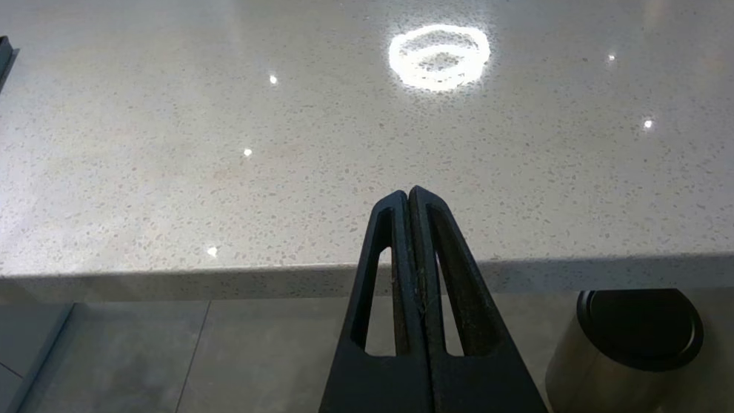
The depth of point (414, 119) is 41 centimetres.
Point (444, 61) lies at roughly 47 centimetres from the camera.
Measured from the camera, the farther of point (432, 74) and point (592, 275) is point (432, 74).
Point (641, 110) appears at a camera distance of 38 centimetres.
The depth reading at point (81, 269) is 34 centimetres.
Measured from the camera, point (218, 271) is 32 centimetres away.
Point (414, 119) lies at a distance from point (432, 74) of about 7 centimetres.
